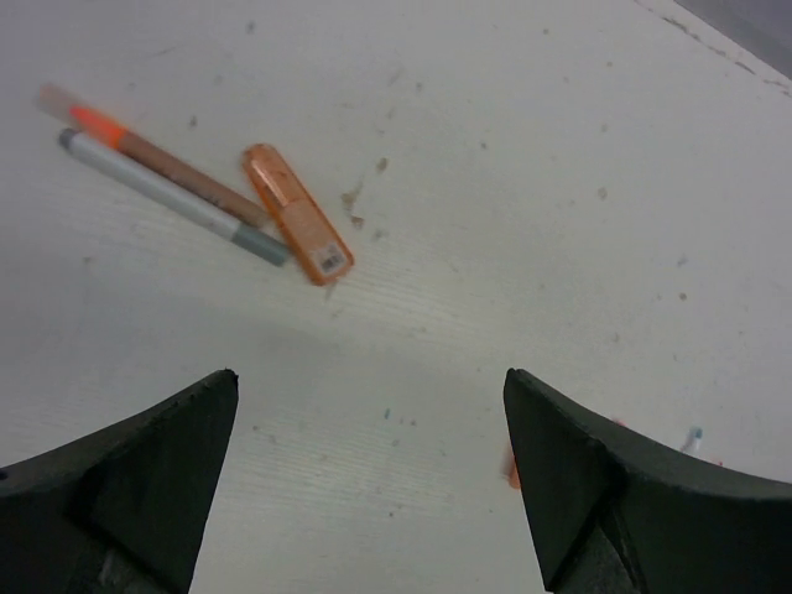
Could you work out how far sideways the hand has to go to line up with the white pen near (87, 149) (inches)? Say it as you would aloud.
Six inches to the left

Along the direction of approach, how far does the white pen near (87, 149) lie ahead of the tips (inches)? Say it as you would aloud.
Five inches

